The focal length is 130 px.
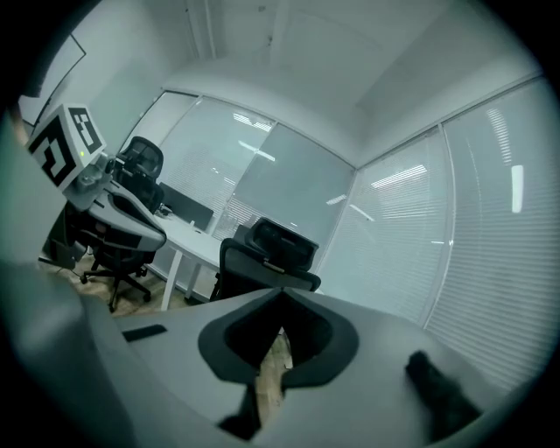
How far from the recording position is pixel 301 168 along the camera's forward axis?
1.503 metres

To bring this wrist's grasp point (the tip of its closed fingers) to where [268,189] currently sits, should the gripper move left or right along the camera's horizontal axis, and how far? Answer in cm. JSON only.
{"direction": "left", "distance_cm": 15.1}

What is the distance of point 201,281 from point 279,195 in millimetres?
1333

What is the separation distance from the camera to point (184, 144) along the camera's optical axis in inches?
50.96

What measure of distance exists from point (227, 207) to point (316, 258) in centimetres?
117.3

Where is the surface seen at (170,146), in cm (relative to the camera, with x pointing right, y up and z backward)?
(-145.5, 100.1, -126.4)

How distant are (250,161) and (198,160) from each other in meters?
0.637

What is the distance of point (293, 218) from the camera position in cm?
147.4

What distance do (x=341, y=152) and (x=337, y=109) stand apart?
828mm

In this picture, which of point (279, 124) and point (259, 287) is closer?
point (259, 287)

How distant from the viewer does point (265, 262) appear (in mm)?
542

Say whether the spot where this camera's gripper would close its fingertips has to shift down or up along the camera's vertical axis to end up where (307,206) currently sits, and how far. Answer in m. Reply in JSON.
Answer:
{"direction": "up", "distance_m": 0.246}

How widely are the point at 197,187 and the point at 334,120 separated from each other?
2.095 meters

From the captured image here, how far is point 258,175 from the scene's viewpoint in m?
1.426

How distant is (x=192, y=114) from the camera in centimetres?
132.0

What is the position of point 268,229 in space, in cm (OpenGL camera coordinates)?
(-6.1, -2.6, -55.8)

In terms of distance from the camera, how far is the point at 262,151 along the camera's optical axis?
4.726 feet

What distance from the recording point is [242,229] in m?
1.366

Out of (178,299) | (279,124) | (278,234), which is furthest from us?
(279,124)

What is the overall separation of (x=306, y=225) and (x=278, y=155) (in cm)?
89.2

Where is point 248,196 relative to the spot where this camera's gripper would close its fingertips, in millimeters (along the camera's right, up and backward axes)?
(-368, 350, -1296)

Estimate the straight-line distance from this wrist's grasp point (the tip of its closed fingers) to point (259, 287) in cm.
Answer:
53.4

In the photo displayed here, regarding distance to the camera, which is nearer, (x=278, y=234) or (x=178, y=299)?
(x=278, y=234)

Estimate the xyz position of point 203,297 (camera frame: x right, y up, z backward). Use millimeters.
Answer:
(-928, -864, -1303)

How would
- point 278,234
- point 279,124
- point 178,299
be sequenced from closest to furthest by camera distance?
point 278,234
point 178,299
point 279,124

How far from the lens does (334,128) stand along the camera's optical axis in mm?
1595

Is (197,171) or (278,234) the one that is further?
(197,171)
